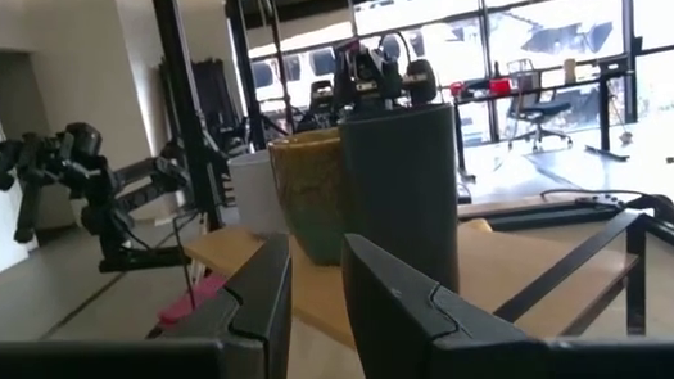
Exercise: find the lateral displacement from the fingertips to the black cup near (x=399, y=194). In centimetres, please. Use a full sentence.
Answer:
The sideways correction needed to align the end effector with the black cup near (x=399, y=194) is 5.9 centimetres right.
Along the approach direction, how far must the gripper still advance to reach the mustard mug near (x=308, y=194) (centimetres)? Use a full sentence.
Answer:
The approach depth from the fingertips to the mustard mug near (x=308, y=194) is about 22.2 centimetres.
